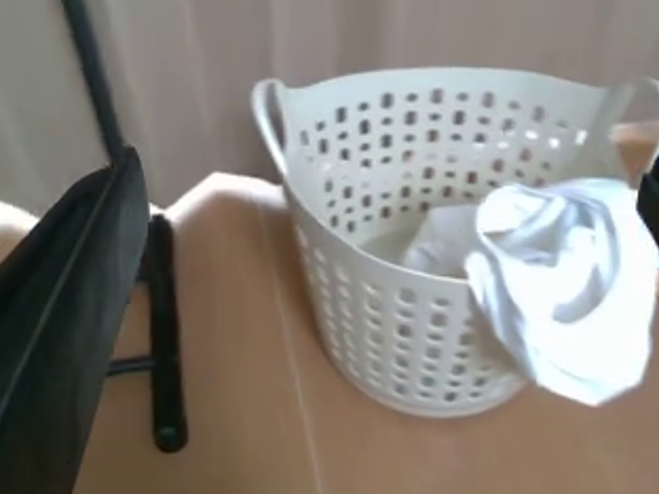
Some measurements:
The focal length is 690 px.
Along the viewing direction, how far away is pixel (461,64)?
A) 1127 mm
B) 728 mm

A)

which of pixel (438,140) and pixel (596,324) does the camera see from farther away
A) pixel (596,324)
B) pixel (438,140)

B)

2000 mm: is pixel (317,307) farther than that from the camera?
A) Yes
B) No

B)

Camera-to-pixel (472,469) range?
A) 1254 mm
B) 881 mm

B)

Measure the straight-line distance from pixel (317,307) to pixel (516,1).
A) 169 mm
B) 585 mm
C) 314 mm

B)

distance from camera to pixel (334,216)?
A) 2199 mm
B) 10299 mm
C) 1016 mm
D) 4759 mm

C)

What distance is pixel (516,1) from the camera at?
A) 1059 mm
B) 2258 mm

A)

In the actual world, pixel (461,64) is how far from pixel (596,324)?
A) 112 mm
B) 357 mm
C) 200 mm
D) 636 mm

D)

